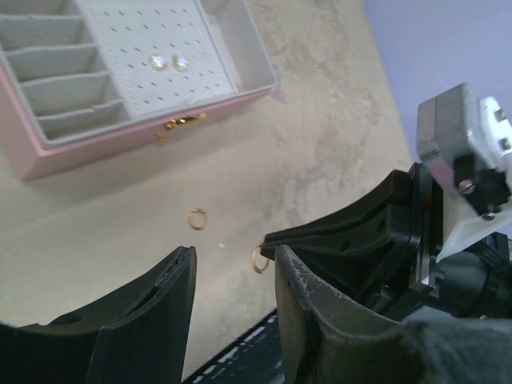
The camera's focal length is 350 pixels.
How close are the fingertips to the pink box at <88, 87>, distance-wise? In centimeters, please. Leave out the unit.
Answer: 16.7
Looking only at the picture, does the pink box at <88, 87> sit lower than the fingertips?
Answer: no
